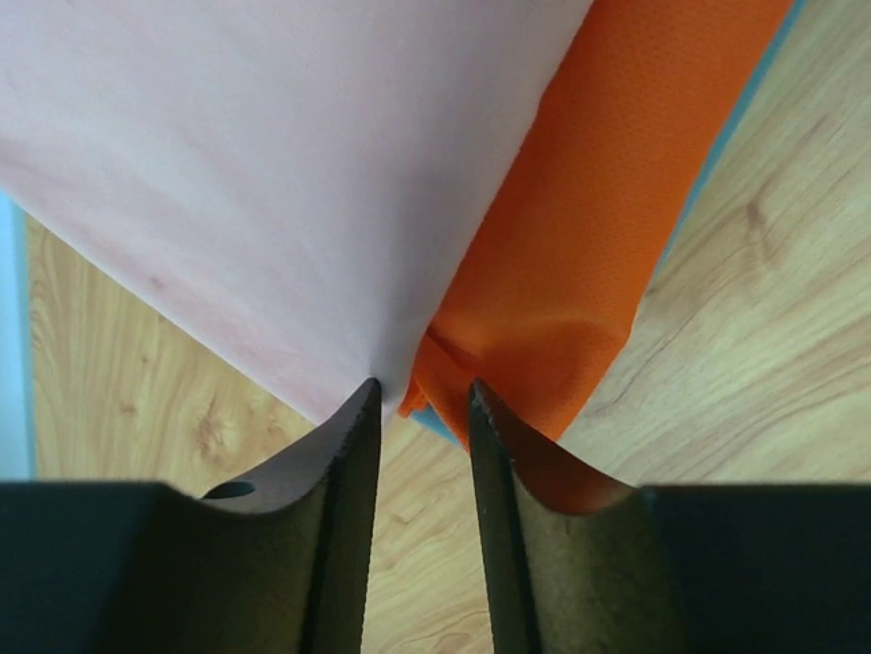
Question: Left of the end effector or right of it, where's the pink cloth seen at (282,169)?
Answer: left

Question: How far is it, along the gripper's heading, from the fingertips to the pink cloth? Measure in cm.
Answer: 4.8

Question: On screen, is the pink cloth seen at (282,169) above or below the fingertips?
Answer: above

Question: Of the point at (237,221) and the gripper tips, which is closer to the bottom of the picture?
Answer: the gripper tips

